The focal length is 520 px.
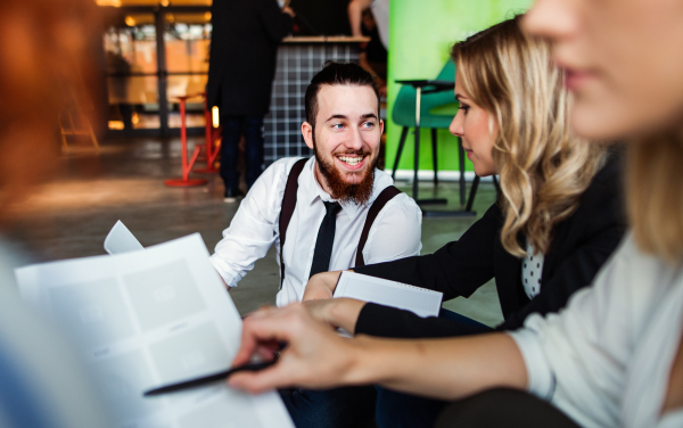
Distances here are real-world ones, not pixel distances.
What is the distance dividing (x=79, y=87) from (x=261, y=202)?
90cm

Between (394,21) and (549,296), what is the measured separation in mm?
4232

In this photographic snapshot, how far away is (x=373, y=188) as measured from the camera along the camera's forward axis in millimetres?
1416

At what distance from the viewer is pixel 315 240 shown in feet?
4.48

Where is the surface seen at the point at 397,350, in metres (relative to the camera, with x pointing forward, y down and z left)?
(0.53, 0.14, -0.06)

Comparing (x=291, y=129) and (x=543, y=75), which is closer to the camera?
(x=543, y=75)

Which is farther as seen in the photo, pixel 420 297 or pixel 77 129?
pixel 77 129

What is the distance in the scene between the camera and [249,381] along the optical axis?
484mm

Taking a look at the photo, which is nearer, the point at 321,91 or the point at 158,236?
the point at 321,91

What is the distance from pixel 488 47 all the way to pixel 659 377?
641 millimetres

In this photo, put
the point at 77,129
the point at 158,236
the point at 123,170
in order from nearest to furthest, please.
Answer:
the point at 158,236 → the point at 123,170 → the point at 77,129

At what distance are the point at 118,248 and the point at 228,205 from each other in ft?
9.78

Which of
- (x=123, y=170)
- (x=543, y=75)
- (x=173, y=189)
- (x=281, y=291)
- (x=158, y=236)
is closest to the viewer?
(x=543, y=75)

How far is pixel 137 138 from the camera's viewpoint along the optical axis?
9055mm

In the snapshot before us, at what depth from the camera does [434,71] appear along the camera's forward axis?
460 cm

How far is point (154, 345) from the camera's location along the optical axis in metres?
0.54

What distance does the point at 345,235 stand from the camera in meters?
1.39

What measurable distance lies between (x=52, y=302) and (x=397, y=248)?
875 mm

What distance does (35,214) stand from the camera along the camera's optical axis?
3.42m

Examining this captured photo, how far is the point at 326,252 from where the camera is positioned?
4.38 ft

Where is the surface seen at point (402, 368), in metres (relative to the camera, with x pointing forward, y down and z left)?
(0.53, 0.16, -0.06)

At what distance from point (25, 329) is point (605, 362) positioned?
535 mm

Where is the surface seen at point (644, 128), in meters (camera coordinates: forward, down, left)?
(0.39, -0.06, -0.23)
